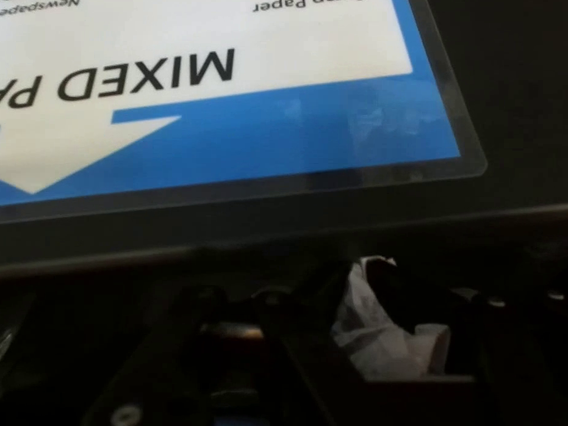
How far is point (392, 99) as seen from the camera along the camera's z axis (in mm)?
157

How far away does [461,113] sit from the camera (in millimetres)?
151

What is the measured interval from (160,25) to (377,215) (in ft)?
0.422

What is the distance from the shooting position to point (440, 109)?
0.500 feet

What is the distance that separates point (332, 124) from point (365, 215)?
0.121 ft

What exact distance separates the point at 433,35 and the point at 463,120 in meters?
0.043

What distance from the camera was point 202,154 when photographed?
0.152 metres

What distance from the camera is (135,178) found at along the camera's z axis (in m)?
0.150

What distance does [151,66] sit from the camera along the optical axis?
0.585ft

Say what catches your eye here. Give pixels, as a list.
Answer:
- white tissue (376, 343)

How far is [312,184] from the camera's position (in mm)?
142

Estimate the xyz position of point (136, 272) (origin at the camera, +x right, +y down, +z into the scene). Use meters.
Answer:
(-0.047, 0.019, 0.141)

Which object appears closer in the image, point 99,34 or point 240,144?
point 240,144

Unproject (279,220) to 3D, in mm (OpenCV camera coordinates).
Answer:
(-1, 2, 137)

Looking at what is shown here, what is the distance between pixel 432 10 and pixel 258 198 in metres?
0.107

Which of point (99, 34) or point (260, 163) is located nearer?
point (260, 163)

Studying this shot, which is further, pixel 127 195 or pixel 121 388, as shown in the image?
pixel 127 195

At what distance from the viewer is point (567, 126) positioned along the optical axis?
14.5 centimetres
